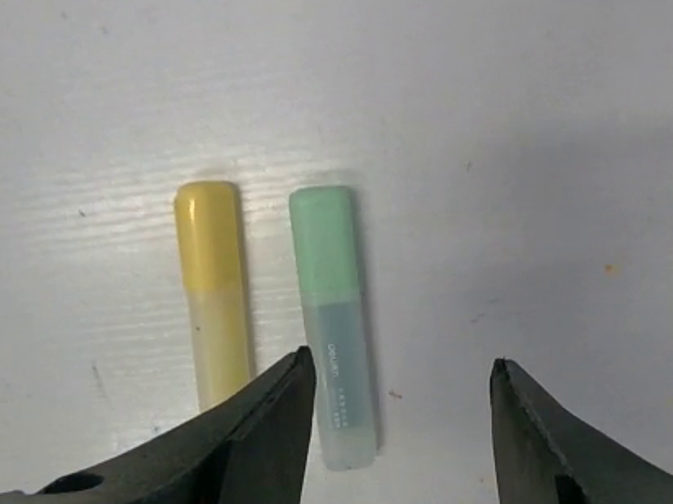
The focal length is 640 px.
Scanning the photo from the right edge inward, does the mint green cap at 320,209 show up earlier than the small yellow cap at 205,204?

yes

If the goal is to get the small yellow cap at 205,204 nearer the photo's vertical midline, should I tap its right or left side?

left

